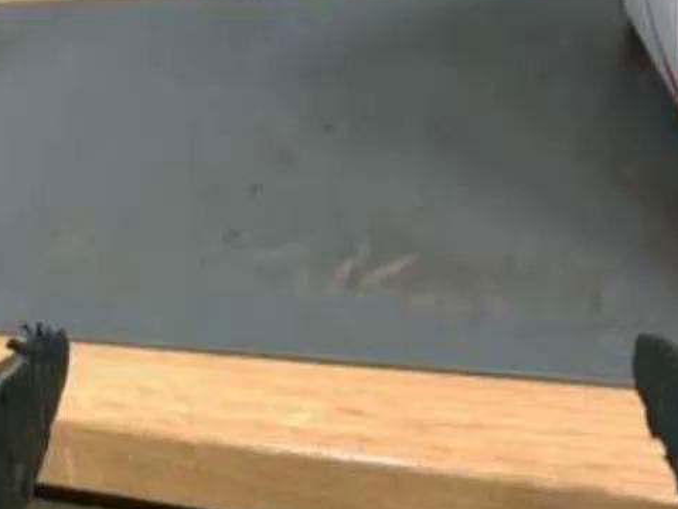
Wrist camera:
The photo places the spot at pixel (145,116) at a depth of 15.4 inches.
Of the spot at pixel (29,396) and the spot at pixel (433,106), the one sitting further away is the spot at pixel (433,106).
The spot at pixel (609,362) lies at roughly 8.4 inches from the camera.
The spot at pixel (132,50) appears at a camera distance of 18.7 inches.
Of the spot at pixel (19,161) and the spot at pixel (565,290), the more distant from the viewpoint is the spot at pixel (19,161).
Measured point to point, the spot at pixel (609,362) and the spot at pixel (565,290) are 1.3 inches apart.
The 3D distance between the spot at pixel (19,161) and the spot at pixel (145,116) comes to 2.8 inches.
